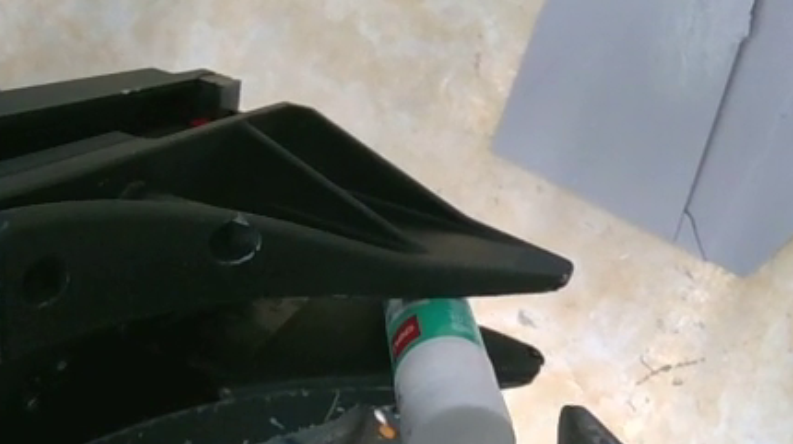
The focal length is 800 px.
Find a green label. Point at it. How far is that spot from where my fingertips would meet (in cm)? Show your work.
Where the fingertips would meet: at (467, 421), depth ~ 14.9 cm
Green label: at (421, 319), depth ~ 16.3 cm
Ahead = object depth - fingertip depth = 16.3 - 14.9 = 1.4 cm
Right of the fingertips ~ -1.0 cm
Down from the fingertips ~ -1.9 cm
Distance = sqrt(ahead**2 + right**2 + down**2) = sqrt(1.4**2 + (-1.0)**2 + (-1.9)**2) = 2.6 cm
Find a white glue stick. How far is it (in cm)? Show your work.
Pixel: (458, 433)
Edges: (398, 400), (498, 386)
Size in the image = sqrt((498 - 398)**2 + (400 - 386)**2) = 101 px
Physical size ~ 1.9 cm
Distance from the camera = focal length * physical size / size in the image = 800 * 1.9 / 101 = 15.0 cm
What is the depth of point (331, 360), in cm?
17.3
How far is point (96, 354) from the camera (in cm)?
15.3
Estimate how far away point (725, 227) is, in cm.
31.9
